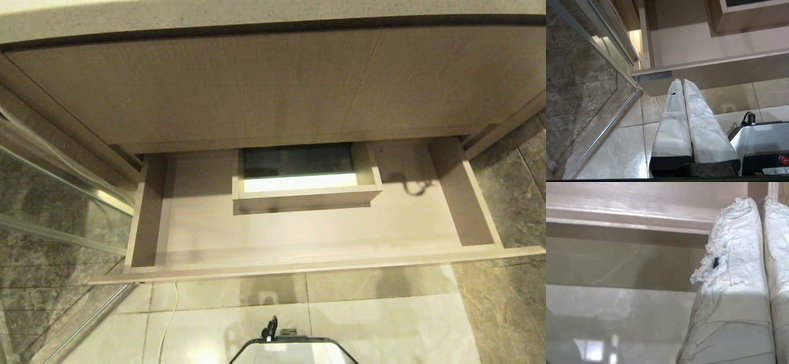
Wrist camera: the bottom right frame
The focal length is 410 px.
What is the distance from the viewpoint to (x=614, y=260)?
976 mm

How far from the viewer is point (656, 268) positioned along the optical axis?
3.241 ft

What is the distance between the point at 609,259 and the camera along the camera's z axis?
975 mm

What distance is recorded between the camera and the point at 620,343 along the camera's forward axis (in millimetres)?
979

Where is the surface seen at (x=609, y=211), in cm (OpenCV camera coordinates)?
(-10.0, -11.0, 72.3)

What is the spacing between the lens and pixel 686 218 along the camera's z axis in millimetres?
729

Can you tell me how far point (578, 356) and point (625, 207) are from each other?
1.333ft

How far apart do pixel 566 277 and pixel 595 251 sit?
8.6 centimetres

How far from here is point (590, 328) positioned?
971 mm

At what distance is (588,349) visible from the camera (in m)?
0.970

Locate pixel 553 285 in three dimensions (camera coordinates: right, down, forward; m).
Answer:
(-0.251, 0.025, 0.960)

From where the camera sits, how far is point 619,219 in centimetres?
54.3

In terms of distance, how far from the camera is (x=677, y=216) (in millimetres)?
733

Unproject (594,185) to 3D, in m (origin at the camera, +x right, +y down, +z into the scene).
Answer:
(-0.125, -0.155, 0.723)
